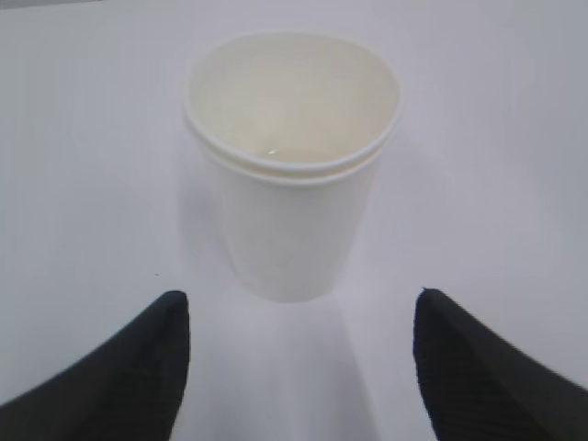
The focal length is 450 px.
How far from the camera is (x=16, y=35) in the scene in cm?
33.8

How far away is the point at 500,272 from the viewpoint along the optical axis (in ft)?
0.657

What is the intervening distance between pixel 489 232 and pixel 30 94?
11.04 inches

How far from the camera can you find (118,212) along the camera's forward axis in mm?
221

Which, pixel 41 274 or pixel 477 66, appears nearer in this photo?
pixel 41 274

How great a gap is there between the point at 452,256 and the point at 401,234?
0.024 m

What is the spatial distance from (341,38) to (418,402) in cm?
26.8

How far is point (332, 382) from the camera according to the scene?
0.166 meters

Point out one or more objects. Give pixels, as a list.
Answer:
- cup [291,184]

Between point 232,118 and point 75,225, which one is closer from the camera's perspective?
point 75,225

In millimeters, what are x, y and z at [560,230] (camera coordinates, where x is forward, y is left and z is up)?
(218, -127, -12)

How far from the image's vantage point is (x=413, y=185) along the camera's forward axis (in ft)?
0.779

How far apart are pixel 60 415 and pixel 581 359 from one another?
18.1cm

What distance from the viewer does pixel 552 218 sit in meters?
0.223

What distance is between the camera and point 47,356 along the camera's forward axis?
0.562 ft

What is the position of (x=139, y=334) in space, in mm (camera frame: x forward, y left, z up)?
(92, 31, -26)

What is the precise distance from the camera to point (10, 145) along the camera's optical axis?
253 millimetres
